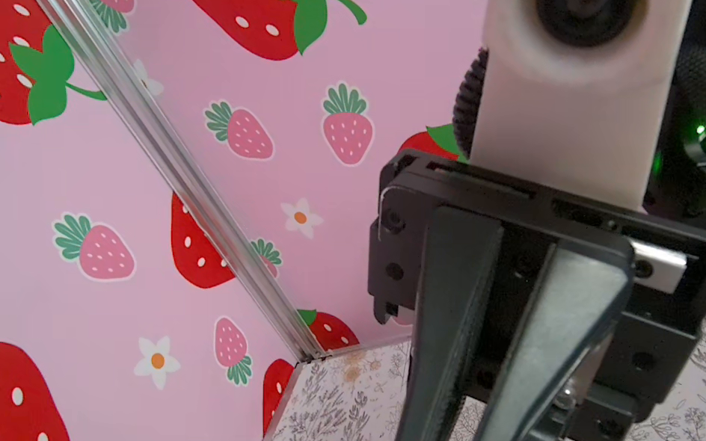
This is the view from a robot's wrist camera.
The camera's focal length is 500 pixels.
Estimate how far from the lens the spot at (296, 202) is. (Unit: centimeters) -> ~73.5 centimeters
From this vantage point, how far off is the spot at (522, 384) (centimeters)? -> ~10.5 centimeters
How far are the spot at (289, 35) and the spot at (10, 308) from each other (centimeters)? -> ~39.5 centimeters
